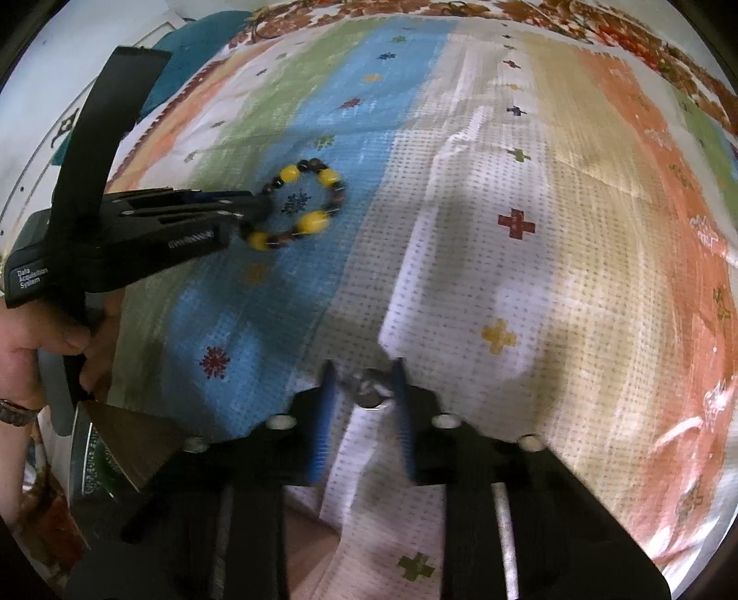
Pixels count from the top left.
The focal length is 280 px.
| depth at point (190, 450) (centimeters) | 6 |
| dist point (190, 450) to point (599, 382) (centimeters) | 16 |
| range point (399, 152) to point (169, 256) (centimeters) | 15 |
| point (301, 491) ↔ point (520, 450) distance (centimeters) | 10 |
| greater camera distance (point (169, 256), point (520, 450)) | point (169, 256) |
